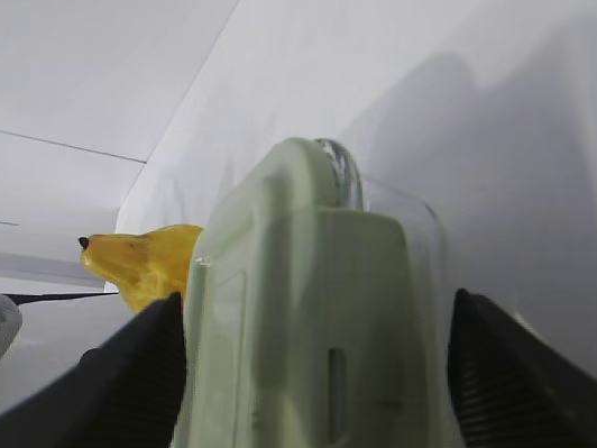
Operator: Please tell me whether pixel (380, 37) or pixel (415, 367) is farther from the camera.
[A] pixel (415, 367)
[B] pixel (380, 37)
Robot: B
Operator: Distance from camera: which is greater, pixel (569, 409) or pixel (593, 250)?
[A] pixel (569, 409)
[B] pixel (593, 250)
Robot: B
Operator: I'm trying to figure out if pixel (409, 437) or pixel (12, 116) is closer to the camera. Which?
[A] pixel (409, 437)
[B] pixel (12, 116)
Robot: A
Operator: Let me know whether pixel (369, 203) is farther from the camera than 90 millimetres.
[A] Yes
[B] No
Robot: A
